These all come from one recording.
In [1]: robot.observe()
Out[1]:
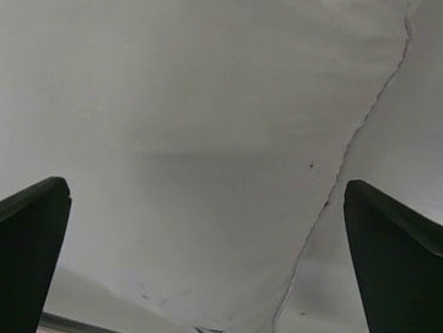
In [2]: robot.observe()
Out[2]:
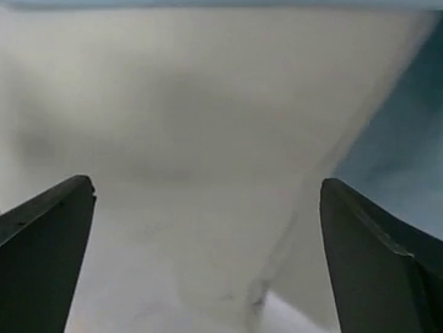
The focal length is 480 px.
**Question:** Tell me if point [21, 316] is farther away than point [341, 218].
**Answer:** No

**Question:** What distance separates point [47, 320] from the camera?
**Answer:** 0.116 m

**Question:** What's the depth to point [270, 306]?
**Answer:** 0.355 m

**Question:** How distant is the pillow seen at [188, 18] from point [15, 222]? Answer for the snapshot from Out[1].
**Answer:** 0.124 m

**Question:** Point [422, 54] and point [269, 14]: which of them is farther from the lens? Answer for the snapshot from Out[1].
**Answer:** Point [422, 54]

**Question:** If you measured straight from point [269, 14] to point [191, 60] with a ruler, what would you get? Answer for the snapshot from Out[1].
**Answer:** 0.039 m

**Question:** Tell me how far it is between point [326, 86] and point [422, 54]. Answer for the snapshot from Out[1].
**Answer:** 0.116 m

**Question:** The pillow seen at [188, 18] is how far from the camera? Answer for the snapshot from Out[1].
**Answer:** 0.204 m

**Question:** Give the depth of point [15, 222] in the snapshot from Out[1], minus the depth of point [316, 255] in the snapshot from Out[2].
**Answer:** -0.225 m

